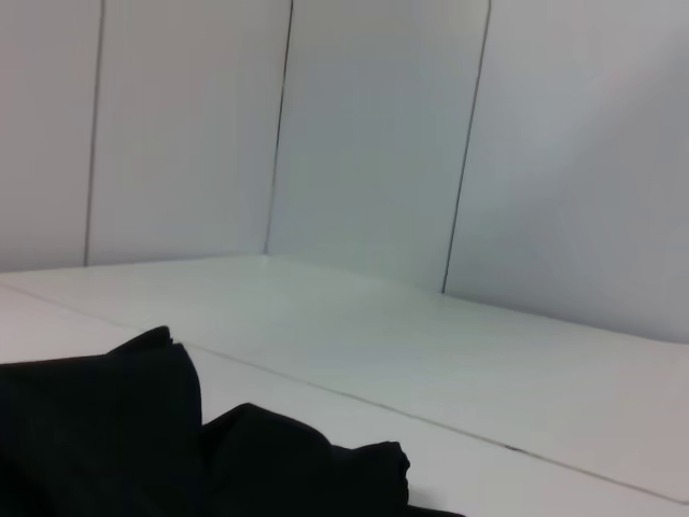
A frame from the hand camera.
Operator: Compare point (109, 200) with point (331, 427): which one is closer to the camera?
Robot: point (331, 427)
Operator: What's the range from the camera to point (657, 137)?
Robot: approximately 92.6 cm
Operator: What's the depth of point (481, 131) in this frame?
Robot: approximately 104.8 cm
